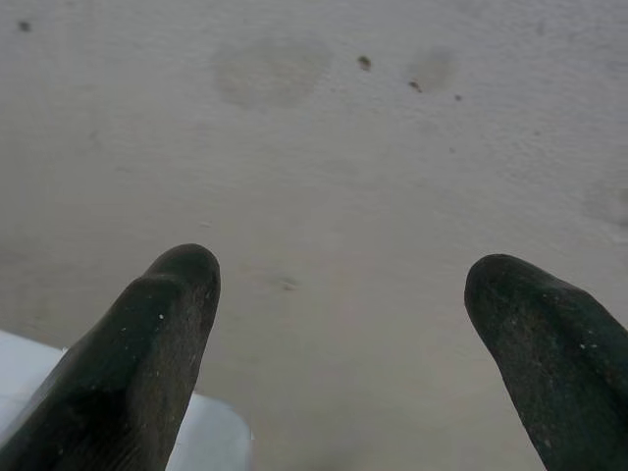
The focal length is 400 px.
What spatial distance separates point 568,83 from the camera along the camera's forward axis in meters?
0.22

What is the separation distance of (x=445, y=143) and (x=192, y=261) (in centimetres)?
20.7

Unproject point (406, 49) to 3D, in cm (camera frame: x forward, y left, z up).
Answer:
(23.2, -5.2, 10.8)

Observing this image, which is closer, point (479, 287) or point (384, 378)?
point (479, 287)

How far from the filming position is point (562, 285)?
3.09 inches

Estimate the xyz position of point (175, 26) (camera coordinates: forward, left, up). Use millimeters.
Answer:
(250, 90, 131)

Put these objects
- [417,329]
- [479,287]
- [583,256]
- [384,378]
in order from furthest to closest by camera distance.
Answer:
[384,378] > [417,329] > [583,256] > [479,287]

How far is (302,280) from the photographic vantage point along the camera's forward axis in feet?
1.09

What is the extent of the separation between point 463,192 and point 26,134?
334mm

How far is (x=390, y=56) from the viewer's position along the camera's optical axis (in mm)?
235

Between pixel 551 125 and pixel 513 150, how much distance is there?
2.4 centimetres

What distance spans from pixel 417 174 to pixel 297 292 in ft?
0.47

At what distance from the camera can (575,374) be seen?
6.4 centimetres

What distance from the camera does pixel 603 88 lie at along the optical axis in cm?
22.2

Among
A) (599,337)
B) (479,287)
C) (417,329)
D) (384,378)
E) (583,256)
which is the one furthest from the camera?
(384,378)

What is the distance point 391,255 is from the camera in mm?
303

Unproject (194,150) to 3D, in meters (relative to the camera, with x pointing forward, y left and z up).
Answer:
(0.290, 0.089, 0.061)

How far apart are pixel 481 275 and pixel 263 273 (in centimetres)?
25.4

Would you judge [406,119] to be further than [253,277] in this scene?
No

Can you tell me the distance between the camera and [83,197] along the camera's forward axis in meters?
0.33

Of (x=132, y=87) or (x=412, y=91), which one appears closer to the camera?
(x=412, y=91)

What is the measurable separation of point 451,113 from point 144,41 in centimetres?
20.1

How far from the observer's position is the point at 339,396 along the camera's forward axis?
1.301 ft
